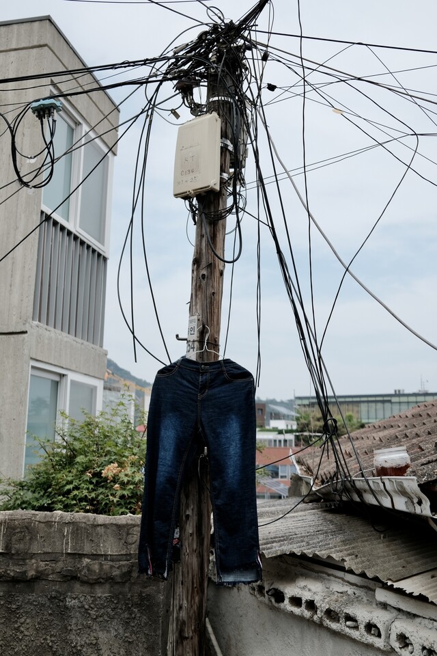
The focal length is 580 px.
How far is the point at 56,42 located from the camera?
8.17 metres

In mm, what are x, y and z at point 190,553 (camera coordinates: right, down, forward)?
(-192, 1568, 4059)

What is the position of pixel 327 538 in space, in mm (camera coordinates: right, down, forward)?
(884, 1704, 4742)

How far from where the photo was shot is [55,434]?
7738 mm

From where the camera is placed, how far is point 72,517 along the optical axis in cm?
490

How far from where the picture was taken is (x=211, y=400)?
4.01m

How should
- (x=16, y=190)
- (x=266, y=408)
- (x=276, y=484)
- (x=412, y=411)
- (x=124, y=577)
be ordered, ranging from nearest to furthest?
(x=124, y=577) < (x=16, y=190) < (x=412, y=411) < (x=276, y=484) < (x=266, y=408)

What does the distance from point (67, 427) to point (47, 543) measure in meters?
2.27

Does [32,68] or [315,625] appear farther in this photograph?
[32,68]

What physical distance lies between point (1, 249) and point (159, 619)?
16.4 ft

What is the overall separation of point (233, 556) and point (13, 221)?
216 inches

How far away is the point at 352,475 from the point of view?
5.12 m

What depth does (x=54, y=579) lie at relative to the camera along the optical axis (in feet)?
16.0

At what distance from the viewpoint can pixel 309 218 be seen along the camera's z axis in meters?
4.80

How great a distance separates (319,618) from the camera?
418 centimetres

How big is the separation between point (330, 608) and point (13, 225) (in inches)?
234

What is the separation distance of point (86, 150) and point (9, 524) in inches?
239

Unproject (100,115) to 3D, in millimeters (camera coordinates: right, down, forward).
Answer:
(-1909, -3428, 9414)

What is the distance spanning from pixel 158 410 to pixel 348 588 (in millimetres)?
1953

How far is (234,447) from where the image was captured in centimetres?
397

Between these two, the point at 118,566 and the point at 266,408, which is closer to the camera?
the point at 118,566

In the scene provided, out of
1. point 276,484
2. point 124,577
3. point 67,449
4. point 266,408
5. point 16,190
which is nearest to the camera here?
point 124,577
